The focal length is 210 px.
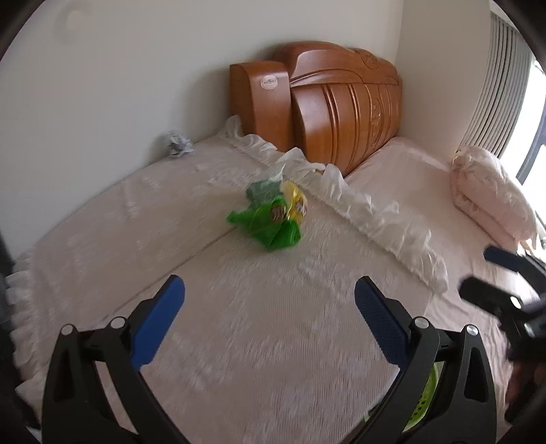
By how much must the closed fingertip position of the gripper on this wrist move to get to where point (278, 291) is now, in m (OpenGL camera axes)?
(0.012, -0.048, -0.113)

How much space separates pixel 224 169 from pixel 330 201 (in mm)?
214

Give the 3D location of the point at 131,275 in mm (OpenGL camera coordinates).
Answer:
(-194, -75, -244)

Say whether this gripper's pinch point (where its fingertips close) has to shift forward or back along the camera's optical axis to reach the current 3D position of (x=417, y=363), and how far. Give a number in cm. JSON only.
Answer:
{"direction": "back", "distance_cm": 8.7}

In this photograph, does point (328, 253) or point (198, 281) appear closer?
point (198, 281)

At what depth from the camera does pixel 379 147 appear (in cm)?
109.5

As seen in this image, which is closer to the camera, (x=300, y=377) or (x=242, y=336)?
(x=300, y=377)

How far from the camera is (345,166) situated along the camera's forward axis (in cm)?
84.5

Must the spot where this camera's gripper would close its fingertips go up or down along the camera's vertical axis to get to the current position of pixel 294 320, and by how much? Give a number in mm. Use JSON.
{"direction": "down", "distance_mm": 76}

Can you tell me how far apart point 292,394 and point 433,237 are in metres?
0.876

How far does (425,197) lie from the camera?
86.3cm

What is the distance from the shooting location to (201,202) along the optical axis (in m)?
0.342

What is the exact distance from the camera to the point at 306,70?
482 mm

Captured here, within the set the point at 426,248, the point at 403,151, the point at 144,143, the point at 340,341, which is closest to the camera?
the point at 340,341

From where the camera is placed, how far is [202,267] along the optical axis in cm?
26.2

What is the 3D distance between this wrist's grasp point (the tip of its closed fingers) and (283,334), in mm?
118

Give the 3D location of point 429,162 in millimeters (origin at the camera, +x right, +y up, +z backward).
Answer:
(1134, 423, -1123)

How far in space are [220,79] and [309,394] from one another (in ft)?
2.049

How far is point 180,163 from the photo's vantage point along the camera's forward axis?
16.66 inches

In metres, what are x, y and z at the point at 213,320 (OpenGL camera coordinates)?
(-0.064, -0.112, -0.216)

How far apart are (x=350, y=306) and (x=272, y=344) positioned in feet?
0.340

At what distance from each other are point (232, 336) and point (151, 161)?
0.429 m

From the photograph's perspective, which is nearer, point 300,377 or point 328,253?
point 300,377

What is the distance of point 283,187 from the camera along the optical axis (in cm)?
30.2

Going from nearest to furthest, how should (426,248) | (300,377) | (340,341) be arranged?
(300,377) → (340,341) → (426,248)

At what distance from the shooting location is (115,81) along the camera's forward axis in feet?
0.864

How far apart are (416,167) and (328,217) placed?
45.26 inches
